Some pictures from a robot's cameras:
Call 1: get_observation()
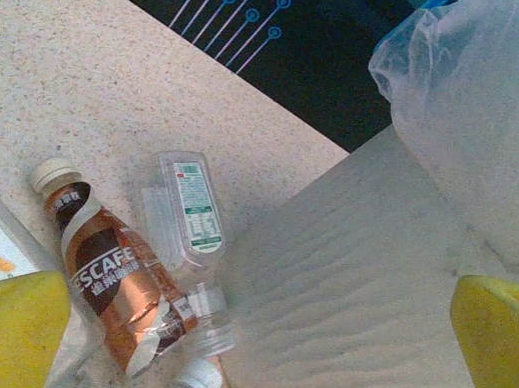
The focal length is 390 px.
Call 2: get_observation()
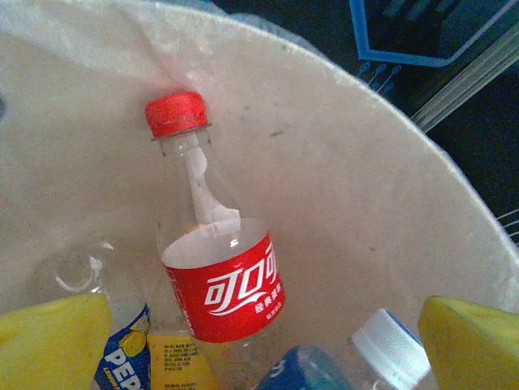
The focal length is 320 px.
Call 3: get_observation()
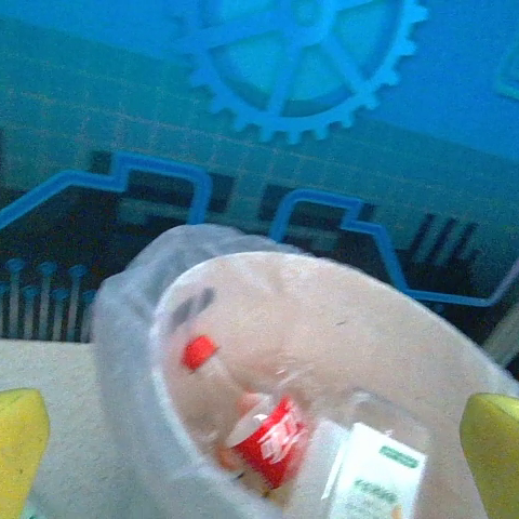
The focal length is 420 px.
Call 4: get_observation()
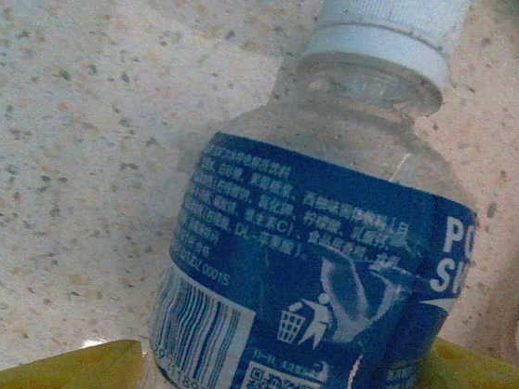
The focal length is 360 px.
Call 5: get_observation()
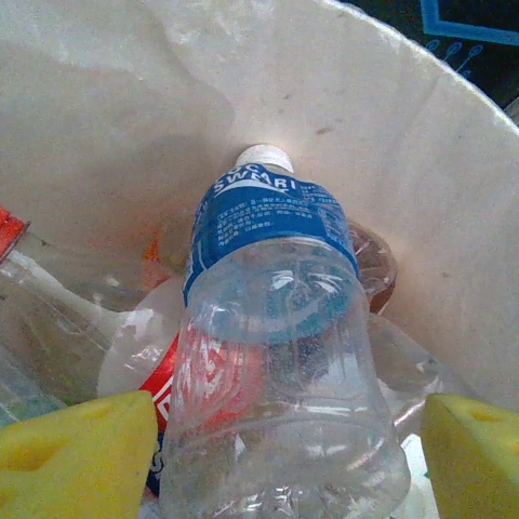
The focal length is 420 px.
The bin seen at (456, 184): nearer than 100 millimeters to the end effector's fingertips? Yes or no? No
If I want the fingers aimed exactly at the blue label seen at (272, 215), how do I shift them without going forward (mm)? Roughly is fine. 6 millimeters to the left and 24 millimeters up, roughly.
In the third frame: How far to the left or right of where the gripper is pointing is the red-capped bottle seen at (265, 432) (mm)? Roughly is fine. About 9 millimeters to the right, I think.
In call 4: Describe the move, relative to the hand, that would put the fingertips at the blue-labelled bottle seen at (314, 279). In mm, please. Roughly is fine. It needs 9 millimeters to the right, 34 millimeters up and 14 millimeters back.
